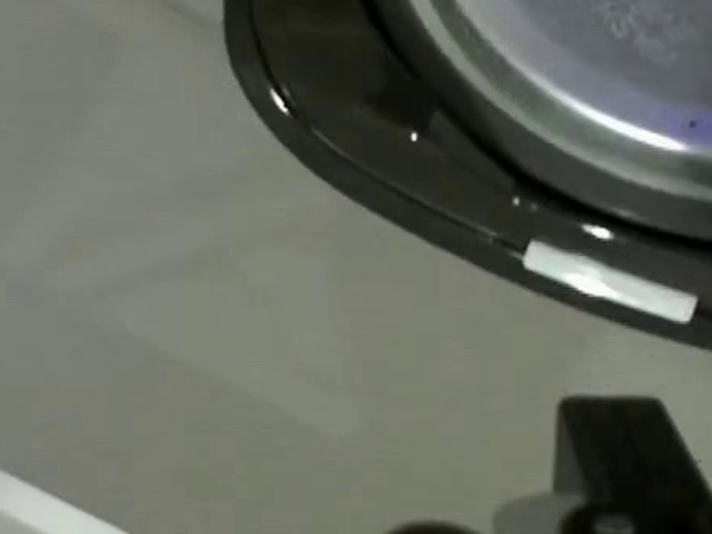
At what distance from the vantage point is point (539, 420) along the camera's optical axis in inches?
28.90

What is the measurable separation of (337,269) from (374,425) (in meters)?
0.10

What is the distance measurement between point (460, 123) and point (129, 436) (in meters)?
0.41

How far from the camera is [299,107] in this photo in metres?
0.30

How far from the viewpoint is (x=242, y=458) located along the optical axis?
66.1 centimetres

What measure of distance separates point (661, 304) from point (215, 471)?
417mm

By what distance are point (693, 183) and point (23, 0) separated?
533 millimetres

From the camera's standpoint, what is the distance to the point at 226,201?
715 mm

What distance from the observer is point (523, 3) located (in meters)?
0.30

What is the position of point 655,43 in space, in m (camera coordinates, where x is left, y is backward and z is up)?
(-0.075, -0.294, 0.056)

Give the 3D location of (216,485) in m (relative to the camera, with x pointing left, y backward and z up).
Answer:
(0.078, -0.651, -0.123)

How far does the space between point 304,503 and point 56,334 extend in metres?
0.17

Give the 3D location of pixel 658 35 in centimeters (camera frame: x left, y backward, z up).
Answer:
(-7.6, -29.5, 5.8)

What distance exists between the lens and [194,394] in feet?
2.18

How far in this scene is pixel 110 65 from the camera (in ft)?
2.36

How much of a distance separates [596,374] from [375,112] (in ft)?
1.65

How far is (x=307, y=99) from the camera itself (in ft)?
0.98

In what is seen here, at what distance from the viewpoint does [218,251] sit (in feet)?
2.30
